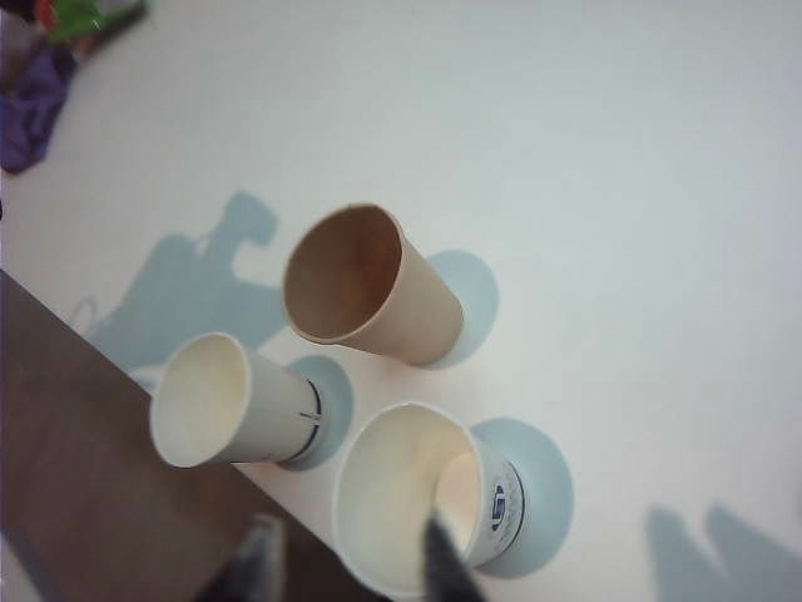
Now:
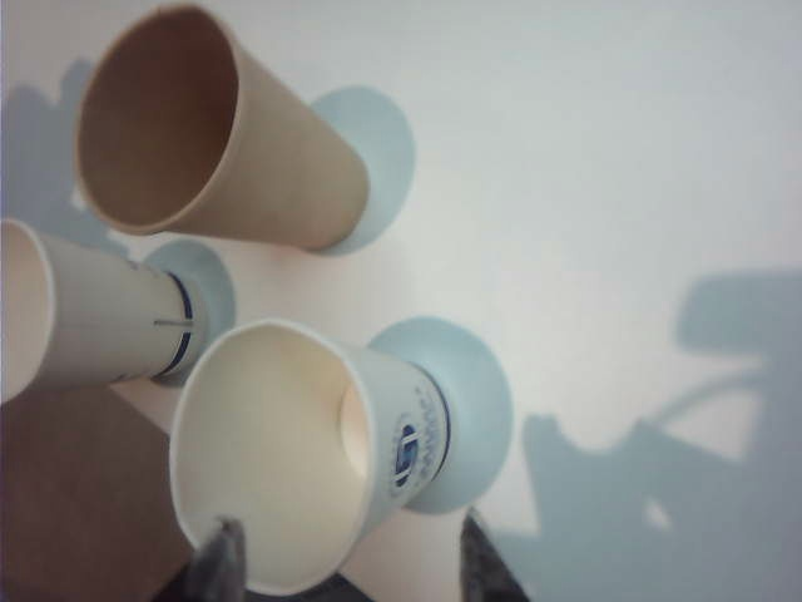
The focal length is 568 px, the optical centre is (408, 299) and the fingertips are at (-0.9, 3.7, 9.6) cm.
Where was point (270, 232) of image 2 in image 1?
[397, 350]
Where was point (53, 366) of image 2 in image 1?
[239, 438]
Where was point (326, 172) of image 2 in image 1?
[440, 309]
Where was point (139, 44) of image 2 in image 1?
[332, 225]
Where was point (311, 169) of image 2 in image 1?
[432, 306]
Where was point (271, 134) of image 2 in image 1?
[415, 283]
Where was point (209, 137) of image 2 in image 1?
[359, 285]
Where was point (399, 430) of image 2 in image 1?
[495, 486]
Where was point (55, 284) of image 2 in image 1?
[252, 377]
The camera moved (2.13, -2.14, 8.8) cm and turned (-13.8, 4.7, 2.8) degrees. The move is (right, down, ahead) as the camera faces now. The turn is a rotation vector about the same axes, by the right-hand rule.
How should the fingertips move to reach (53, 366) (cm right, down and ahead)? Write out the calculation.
In image 1: (239, 438)
Lens distortion: small
With the camera's turn undone = (239, 438) rotated by (13.8, -4.7, -2.8) degrees = (197, 309)
Parallax in x = 197 - 53 = 144 px
Pixels from centre = 197 - 408 = -211 px
Depth = (focal length × move right - pixels from centre × move ahead) / parallax = (568 × 2.13 - (-211) × 8.8) / 144 = (1209.84 - (-1856.8)) / 144 = 3066.64 / 144 = 21.3 cm
Right of the camera = (x - centre x) × depth / focal length = (53 - 408) × 21.3 / 568 = -13.3 cm
Down from the camera = (y - centre y) × depth / focal length = (366 - 299) × 21.3 / 568 = 2.5 cm
Offset = (right, down, depth) - fingertips = (-13.3, 2.5, 21.3) - (-0.9, 3.7, 9.6) = (-12.4, -1.2, 11.7) cm
Is that point where the fingertips would close? no
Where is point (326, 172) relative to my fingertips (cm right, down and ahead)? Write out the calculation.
In image 1: (440, 309)
Lens distortion: small
With the camera's turn undone = (440, 309) rotated by (13.8, -4.7, -2.8) degrees = (390, 170)
Parallax in x = 390 - 326 = 64 px
Pixels from centre = 390 - 408 = -18 px
Depth = (focal length × move right - pixels from centre × move ahead) / parallax = (568 × 2.13 - (-18) × 8.8) / 64 = (1209.84 - (-158.4)) / 64 = 1368.24 / 64 = 21.4 cm
Right of the camera = (x - centre x) × depth / focal length = (326 - 408) × 21.4 / 568 = -3.1 cm
Down from the camera = (y - centre y) × depth / focal length = (172 - 299) × 21.4 / 568 = -4.8 cm
Offset = (right, down, depth) - fingertips = (-3.1, -4.8, 21.4) - (-0.9, 3.7, 9.6) = (-2.2, -8.5, 11.8) cm
Is that point where the fingertips would close? no
